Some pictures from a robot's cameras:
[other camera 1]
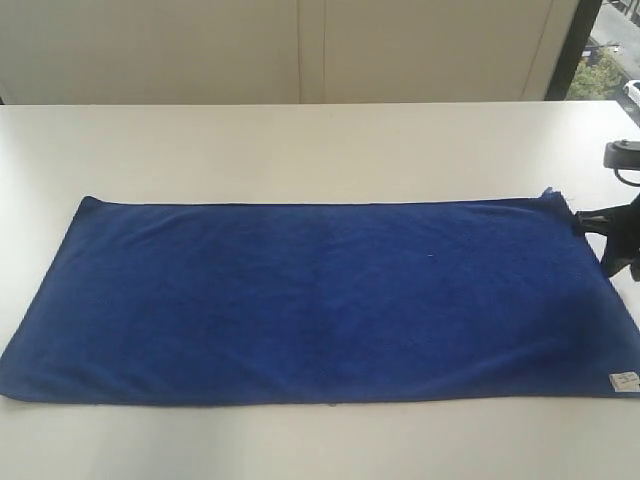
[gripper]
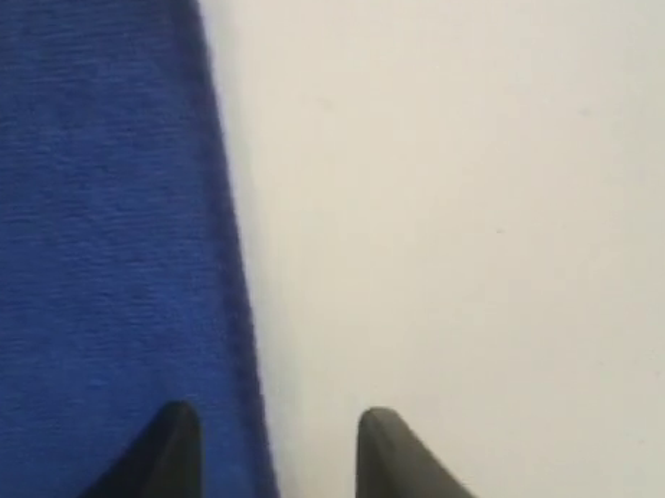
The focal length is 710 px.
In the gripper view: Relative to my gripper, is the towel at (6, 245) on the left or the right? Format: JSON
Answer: {"estimate": "left"}
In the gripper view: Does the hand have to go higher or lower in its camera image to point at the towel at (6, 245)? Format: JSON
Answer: {"estimate": "up"}
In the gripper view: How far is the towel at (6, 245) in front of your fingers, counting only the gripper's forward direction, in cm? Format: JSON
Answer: {"estimate_cm": 2.1}
